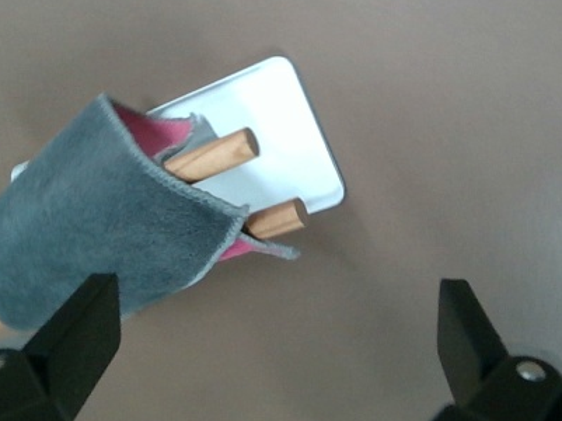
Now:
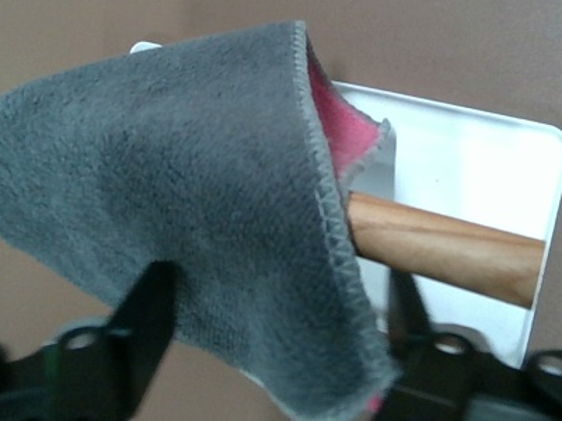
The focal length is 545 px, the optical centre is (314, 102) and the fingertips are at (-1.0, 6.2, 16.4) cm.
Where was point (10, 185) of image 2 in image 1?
[0, 287]
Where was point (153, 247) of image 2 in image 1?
[96, 257]
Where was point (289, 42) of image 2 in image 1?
[100, 111]
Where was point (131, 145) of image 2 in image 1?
[50, 215]
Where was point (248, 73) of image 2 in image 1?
[89, 142]
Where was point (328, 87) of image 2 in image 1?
[145, 117]
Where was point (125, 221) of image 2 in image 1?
[73, 254]
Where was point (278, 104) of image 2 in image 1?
[112, 146]
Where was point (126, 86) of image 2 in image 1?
[27, 192]
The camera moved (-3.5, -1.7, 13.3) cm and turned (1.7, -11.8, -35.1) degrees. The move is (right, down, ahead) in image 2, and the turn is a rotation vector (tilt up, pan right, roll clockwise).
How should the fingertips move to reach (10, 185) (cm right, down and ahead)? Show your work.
Match in image 1: (0, 287)
Lens distortion: small
Without the rotation = (0, 287) rotated by (-1.7, 11.8, 35.1) degrees = (82, 121)
Shift in x = 82 - 10 = 72 px
Pixels from centre = 82 - 314 = -232 px
Depth = (focal length × move right - pixels from centre × move ahead) / shift = (545 × (-3.5) - (-232) × 13.3) / 72 = (-1907.5 - (-3085.6)) / 72 = 1178.1 / 72 = 16.4 cm
Right of the camera = (x - centre x) × depth / focal length = (10 - 314) × 16.4 / 545 = -9.1 cm
Down from the camera = (y - centre y) × depth / focal length = (185 - 102) × 16.4 / 545 = 2.5 cm
Offset = (right, down, depth) - fingertips = (-9.1, 2.5, 16.4) - (-1.0, 6.2, 16.4) = (-8.1, -3.7, 0.0) cm
Between the fingers? no
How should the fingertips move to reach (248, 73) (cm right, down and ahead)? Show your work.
Match in image 1: (89, 142)
Lens distortion: small, but the shift is too small to rely on once the turn is undone
Estimated depth ≈ 16.0 cm
Right of the camera = (x - centre x) × depth / focal length = (248 - 314) × 16.0 / 545 = -1.9 cm
Down from the camera = (y - centre y) × depth / focal length = (73 - 102) × 16.0 / 545 = -0.9 cm
Offset = (right, down, depth) - fingertips = (-1.9, -0.9, 16.0) - (-1.0, 6.2, 16.4) = (-0.9, -7.1, -0.4) cm
Between the fingers? no
